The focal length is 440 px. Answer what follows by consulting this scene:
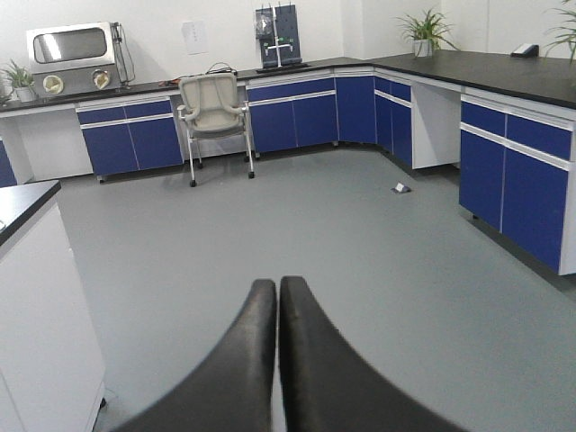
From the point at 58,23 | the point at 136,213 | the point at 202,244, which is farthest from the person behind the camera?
the point at 58,23

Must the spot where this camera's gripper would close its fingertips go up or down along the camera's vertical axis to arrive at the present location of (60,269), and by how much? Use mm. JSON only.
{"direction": "down", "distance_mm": 181}

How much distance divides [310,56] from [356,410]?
182.03 inches

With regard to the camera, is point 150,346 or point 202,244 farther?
point 202,244

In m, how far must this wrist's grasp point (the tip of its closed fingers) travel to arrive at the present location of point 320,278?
1.991

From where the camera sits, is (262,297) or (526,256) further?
(526,256)

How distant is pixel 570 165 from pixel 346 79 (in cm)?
242.5

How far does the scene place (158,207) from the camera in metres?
3.234

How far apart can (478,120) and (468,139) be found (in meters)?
0.140

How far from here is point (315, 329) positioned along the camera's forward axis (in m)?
0.089

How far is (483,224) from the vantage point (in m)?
2.357

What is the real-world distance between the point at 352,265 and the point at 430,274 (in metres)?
0.357

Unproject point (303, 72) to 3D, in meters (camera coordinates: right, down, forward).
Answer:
(0.226, -1.067, 3.824)

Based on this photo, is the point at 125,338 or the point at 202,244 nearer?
the point at 125,338

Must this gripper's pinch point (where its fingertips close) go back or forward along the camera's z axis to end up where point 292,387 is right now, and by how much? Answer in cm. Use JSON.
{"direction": "back", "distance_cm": 3.9}

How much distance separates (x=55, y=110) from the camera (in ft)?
12.069

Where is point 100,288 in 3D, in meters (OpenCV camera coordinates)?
(-0.884, 0.459, 2.240)

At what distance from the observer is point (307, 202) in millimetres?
2962

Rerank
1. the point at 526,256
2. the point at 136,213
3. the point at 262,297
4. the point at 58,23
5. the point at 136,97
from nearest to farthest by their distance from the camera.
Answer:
the point at 262,297 < the point at 526,256 < the point at 136,213 < the point at 136,97 < the point at 58,23

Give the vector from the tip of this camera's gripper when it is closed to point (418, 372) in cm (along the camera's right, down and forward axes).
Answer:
(46.5, 54.7, 135.4)

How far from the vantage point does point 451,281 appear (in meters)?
1.924

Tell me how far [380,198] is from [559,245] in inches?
48.97

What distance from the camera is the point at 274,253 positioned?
2355mm

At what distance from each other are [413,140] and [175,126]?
78.42 inches

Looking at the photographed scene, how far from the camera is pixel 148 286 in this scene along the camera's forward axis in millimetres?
2199

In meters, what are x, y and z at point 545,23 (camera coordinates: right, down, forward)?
(1.539, -0.993, 2.568)

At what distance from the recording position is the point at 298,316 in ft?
0.308
